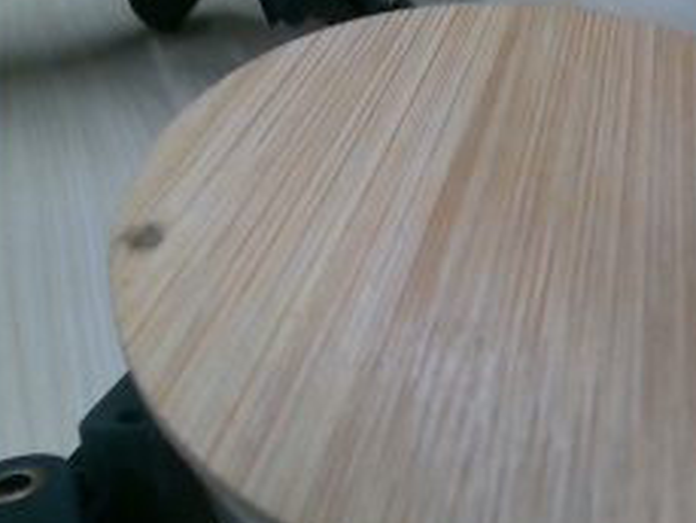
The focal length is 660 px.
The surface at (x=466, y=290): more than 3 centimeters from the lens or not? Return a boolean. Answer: true
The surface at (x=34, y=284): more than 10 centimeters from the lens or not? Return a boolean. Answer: true
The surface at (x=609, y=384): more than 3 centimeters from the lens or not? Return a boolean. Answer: true
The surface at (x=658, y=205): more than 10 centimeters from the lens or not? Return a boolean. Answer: false
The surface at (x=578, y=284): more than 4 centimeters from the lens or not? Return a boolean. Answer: true
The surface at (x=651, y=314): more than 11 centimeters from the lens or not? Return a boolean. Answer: false
